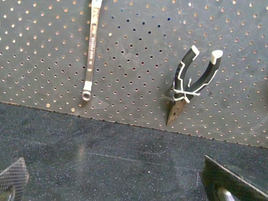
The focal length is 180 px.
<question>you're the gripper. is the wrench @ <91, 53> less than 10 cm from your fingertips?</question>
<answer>No</answer>
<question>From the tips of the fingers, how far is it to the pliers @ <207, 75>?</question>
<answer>Distance is 24.9 cm.</answer>
